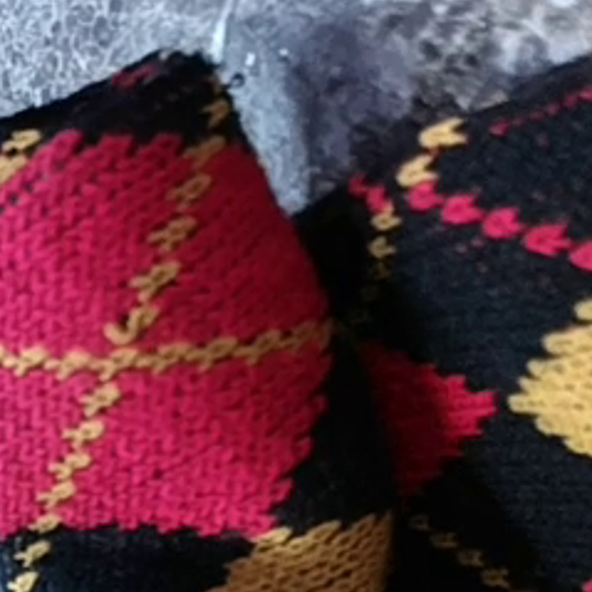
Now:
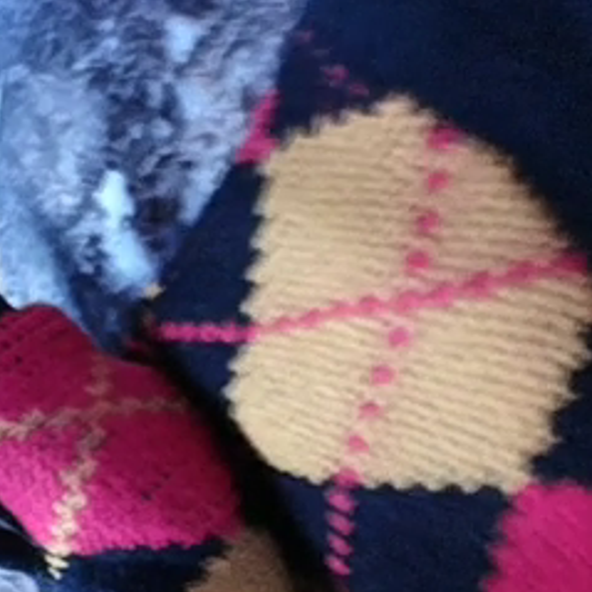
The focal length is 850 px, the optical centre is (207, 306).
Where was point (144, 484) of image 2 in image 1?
moved
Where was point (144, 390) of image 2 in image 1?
moved
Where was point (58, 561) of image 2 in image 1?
moved
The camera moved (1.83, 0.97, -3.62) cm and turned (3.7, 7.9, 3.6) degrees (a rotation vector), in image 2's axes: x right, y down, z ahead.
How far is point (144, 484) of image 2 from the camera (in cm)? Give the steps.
In image 1: it moved, so can't triangulate
Depth by eye ≈ 8.8 cm
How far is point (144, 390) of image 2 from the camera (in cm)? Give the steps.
In image 1: it moved, so can't triangulate
Depth by eye ≈ 9.4 cm
